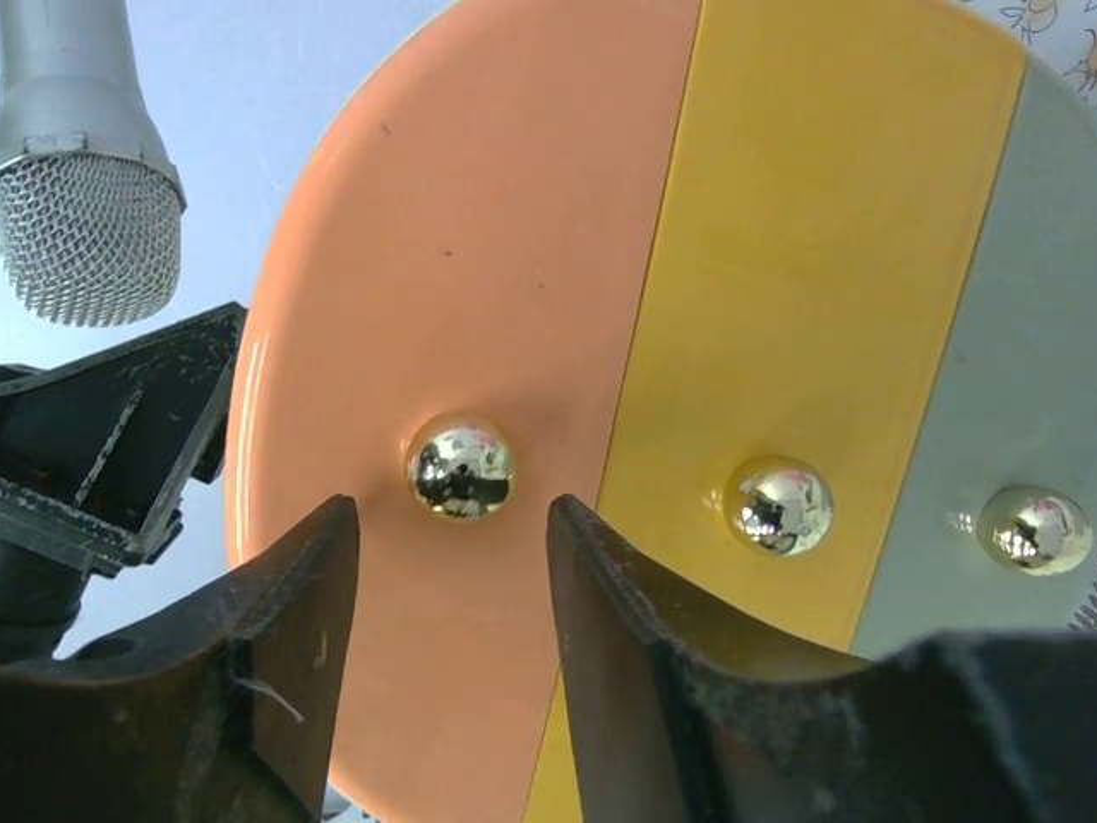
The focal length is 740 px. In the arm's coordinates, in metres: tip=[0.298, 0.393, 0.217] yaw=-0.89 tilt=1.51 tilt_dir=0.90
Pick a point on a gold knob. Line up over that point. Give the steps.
Gold knob: pixel (461, 465)
Where the gripper would land: (693, 533)
Error right in the image ≈ 0.008 m (as if seen from straight overhead; perspective puts the point's pixel left of the landing spot)
Error up in the image ≈ 0.007 m
Image right, in the arm's axes = (cos(yaw), sin(yaw)) = (cos(-0.89), sin(-0.89)) = (0.629, -0.777)
Image up, in the arm's axes = (-sin(yaw), cos(yaw)) = (0.777, 0.629)
Move = error right × image right + error up × image up = 0.008 × (0.629, -0.777) + 0.007 × (0.777, 0.629) = (0.010, -0.002) m
New position = tip + move = (0.298, 0.393) + (0.010, -0.002) = (0.308, 0.391) m
Distance to move = √(0.010² + (-0.002)²) = 0.010 m
Lined up before the move (within 0.02 m)? 0.010 < 0.02, so yes
